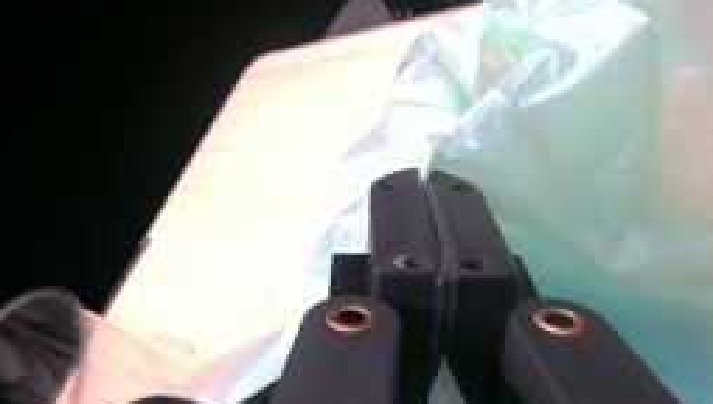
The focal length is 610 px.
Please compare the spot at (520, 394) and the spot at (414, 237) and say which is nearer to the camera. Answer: the spot at (520, 394)
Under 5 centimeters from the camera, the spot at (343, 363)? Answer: no
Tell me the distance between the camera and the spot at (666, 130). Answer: around 11.3 centimeters
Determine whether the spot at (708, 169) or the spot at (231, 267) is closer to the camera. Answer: the spot at (708, 169)
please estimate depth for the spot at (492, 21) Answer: around 15.4 centimeters
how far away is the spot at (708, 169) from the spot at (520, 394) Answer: around 7.4 centimeters
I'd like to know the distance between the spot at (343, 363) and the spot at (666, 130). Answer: around 8.3 centimeters
